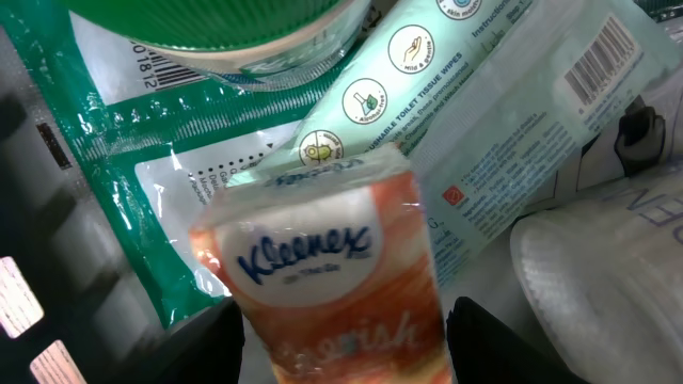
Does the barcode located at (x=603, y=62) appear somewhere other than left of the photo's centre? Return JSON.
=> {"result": "yes"}
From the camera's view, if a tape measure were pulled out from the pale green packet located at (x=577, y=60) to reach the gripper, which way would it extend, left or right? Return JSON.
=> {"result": "left"}
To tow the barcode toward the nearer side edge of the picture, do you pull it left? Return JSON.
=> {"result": "no"}
